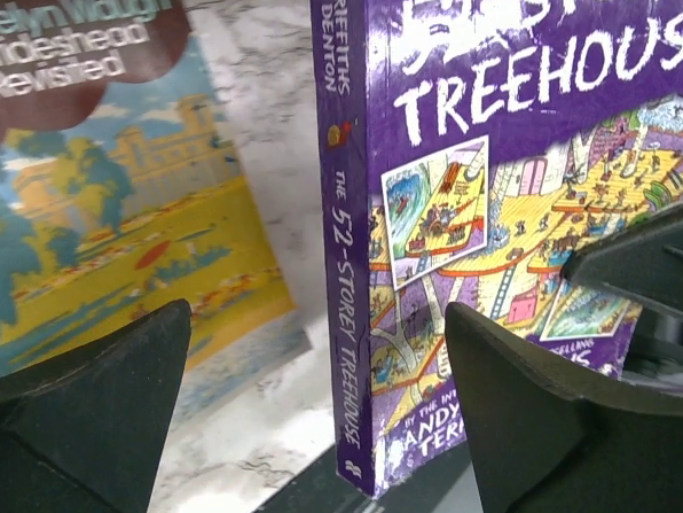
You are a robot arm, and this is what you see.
Measure how far the spot at pixel (389,396) and the spot at pixel (266,193) are from each other. Answer in centimetres. Leave out the unit. 14.7
Tell me how far into the scene the spot at pixel (536,243) sits, measured from the camera. Answer in centimetres. Leave out the unit. 16.0
Which one is closer to the lens, the spot at pixel (607,253) or the spot at pixel (266,193), in this image? spot at pixel (607,253)
What's the distance from my viewpoint to the spot at pixel (389,396)? Answer in centimetres. Leave out the unit. 15.8
How much distance separates the camera from the spot at pixel (46,113)? Answer in centimetres. Leave out the unit. 16.6
Compare the spot at pixel (194,84) with the spot at pixel (206,469): which one is closer to the camera? spot at pixel (194,84)
